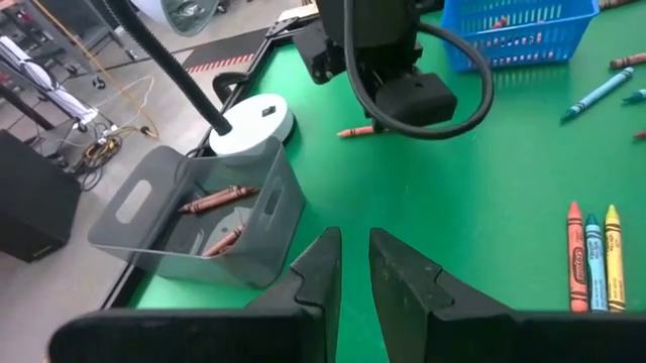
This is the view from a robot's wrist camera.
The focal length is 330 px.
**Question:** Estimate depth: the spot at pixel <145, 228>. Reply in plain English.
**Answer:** 15.1 inches, roughly.

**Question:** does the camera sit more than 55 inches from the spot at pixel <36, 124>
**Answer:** Yes.

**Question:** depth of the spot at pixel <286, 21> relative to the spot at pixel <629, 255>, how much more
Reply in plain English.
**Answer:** My estimate is 18.3 inches.

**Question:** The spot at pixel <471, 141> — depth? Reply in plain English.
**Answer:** Roughly 13.5 inches.

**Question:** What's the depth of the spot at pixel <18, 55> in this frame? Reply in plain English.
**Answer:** Its depth is about 99.3 inches.

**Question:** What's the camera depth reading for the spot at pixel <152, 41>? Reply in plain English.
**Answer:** Around 14.5 inches.

